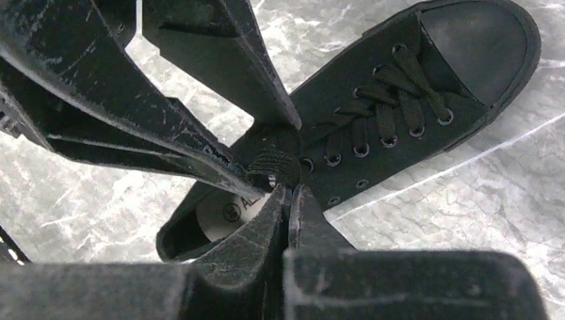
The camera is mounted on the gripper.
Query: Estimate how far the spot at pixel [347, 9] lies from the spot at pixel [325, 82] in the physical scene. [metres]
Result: 0.064
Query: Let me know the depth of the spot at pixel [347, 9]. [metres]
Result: 0.274
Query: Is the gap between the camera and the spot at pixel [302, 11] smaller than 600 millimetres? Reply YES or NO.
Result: YES
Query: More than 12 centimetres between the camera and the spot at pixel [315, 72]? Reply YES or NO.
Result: YES
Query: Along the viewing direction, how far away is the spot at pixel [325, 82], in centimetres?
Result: 24.8
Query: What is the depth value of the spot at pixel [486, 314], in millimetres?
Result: 31
